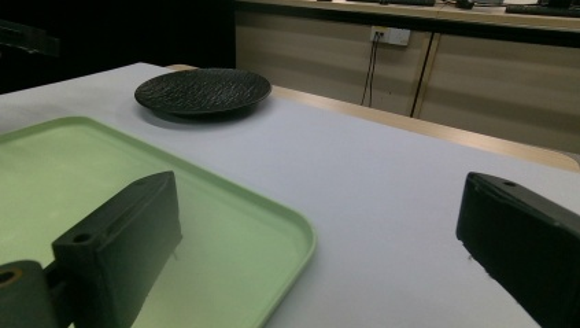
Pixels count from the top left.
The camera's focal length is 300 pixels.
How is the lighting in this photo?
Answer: Somewhat dim, indoor lighting
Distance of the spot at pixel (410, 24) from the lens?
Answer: 1141 millimeters
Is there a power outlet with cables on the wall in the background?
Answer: Yes, there is an outlet with dark cables hanging from it.
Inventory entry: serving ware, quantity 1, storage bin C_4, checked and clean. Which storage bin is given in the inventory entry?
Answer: The storage bin given is C_4.
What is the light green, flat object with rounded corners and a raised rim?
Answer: It is a tray.
